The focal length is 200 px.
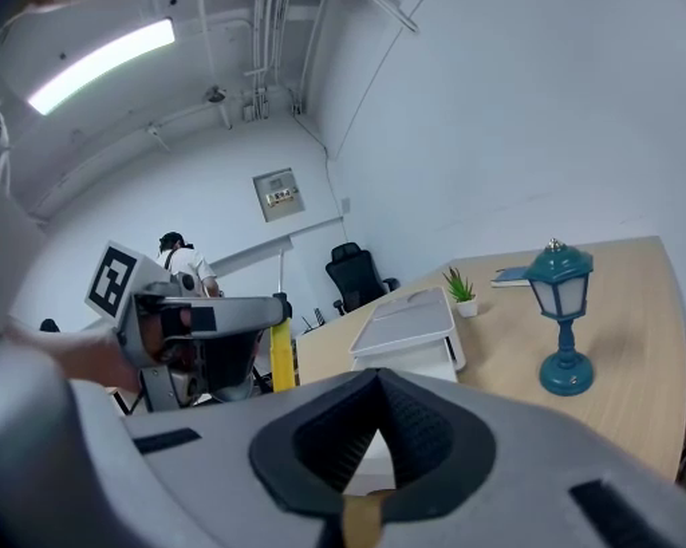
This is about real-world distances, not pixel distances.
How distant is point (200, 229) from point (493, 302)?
251.4cm

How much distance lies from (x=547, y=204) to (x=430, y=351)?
76.1cm

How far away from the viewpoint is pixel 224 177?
2.031 meters

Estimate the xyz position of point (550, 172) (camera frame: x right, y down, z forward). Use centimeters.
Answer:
(72.8, -37.6, 44.8)

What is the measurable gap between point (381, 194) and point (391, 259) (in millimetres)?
608

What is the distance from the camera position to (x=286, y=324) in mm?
173

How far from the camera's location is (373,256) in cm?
223.0

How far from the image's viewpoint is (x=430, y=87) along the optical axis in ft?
2.423

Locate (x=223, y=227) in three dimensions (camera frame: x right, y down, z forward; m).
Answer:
(-1.289, -0.488, 2.030)

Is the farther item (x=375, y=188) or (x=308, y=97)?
(x=308, y=97)

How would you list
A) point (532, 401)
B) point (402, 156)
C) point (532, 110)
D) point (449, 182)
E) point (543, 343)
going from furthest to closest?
point (402, 156), point (449, 182), point (532, 110), point (543, 343), point (532, 401)

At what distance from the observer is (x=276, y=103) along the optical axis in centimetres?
201.4

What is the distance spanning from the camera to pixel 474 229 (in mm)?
900

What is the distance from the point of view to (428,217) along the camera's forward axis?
1200mm

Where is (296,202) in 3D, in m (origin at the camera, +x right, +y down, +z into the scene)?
(-0.540, -0.803, 2.245)

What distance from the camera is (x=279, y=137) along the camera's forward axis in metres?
2.182

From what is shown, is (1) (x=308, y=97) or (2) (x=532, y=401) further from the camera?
(1) (x=308, y=97)

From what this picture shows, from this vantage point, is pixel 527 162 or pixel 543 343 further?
pixel 527 162

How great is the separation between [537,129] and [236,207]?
8.144ft

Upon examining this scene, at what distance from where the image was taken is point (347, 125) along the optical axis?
160.7cm

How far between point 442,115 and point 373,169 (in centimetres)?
81.3

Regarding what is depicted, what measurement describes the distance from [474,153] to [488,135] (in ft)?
0.350

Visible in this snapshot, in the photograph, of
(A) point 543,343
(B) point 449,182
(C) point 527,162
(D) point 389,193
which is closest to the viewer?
(A) point 543,343
